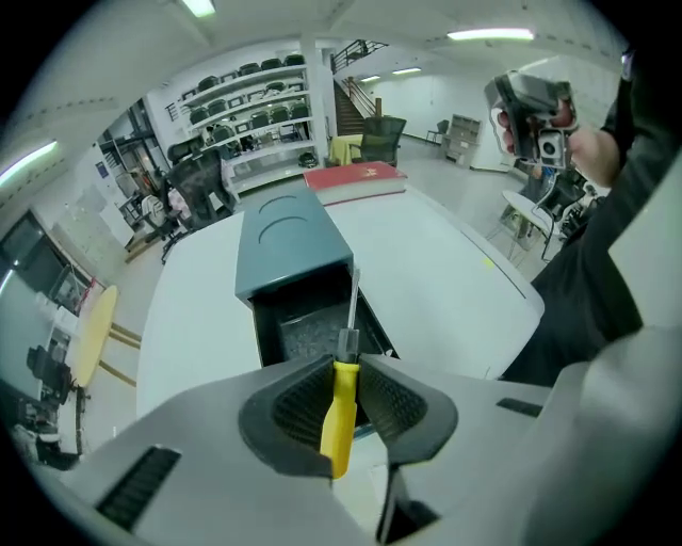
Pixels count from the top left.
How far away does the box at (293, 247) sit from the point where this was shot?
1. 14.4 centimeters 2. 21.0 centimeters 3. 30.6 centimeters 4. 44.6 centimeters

2.

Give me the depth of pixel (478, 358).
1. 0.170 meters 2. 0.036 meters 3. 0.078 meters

1.

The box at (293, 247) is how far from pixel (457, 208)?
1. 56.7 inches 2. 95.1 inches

2.

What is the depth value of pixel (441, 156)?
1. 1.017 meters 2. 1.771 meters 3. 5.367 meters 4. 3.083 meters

4.

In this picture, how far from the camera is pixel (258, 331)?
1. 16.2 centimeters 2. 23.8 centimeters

1.

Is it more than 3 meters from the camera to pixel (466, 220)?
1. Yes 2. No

2.

